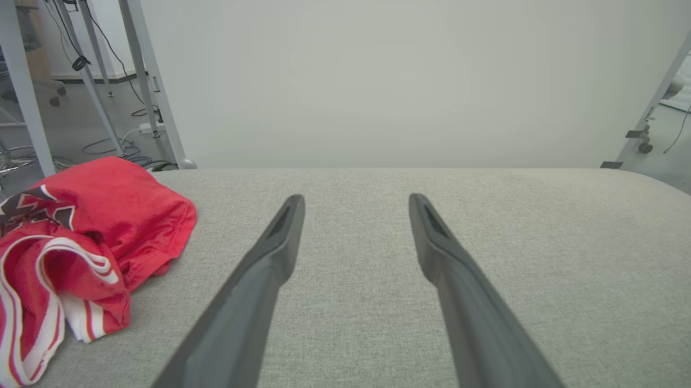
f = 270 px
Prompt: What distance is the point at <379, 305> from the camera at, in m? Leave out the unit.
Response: 0.237

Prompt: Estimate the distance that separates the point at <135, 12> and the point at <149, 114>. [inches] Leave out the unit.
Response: 42.8

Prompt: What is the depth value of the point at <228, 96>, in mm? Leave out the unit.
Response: 609

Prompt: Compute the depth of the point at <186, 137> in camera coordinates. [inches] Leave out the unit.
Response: 26.5

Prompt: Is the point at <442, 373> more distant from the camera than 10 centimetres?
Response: yes

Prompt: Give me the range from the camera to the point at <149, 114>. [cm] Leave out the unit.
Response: 139.2

